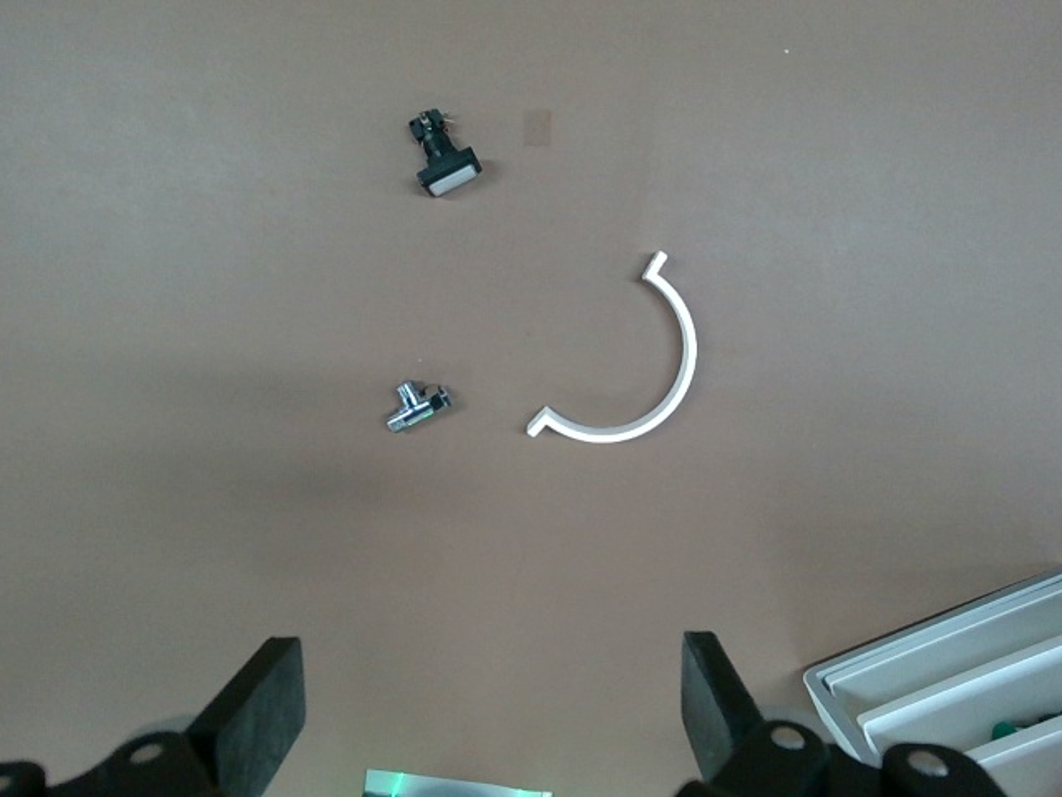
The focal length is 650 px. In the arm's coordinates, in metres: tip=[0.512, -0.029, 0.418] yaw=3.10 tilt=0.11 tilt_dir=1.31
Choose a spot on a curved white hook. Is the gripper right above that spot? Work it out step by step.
Curved white hook: pixel (548, 415)
Going straight down, the gripper lands at: (535, 383)
Error right in the image ≈ 0.010 m
Error up in the image ≈ -0.027 m
Image right, in the arm's axes = (cos(yaw), sin(yaw)) = (cos(3.10), sin(3.10)) = (-0.999, 0.042)
Image up, in the arm's axes = (-sin(yaw), cos(yaw)) = (-0.042, -0.999)
Move = error right × image right + error up × image up = 0.010 × (-0.999, 0.042) + (-0.027) × (-0.042, -0.999) = (-0.009, 0.027) m
New position = tip + move = (0.512, -0.029) + (-0.009, 0.027) = (0.503, -0.002) m
Distance to move = √((-0.009)² + 0.027²) = 0.028 m
Lined up (within 0.02 m)? 0.028 ≥ 0.02, so no
